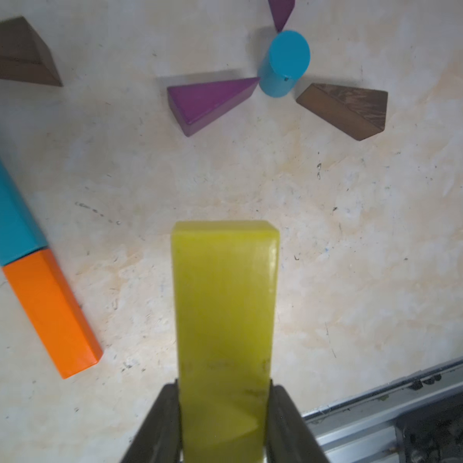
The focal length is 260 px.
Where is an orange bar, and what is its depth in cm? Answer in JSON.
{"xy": [53, 313], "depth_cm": 18.7}
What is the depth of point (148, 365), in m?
0.215
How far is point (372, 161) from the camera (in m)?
0.223
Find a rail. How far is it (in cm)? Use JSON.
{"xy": [438, 384], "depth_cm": 25.8}
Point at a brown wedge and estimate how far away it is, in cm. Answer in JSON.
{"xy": [346, 110], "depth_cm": 19.2}
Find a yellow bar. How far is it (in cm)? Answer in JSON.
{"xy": [226, 305], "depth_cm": 7.0}
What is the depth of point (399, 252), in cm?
23.7
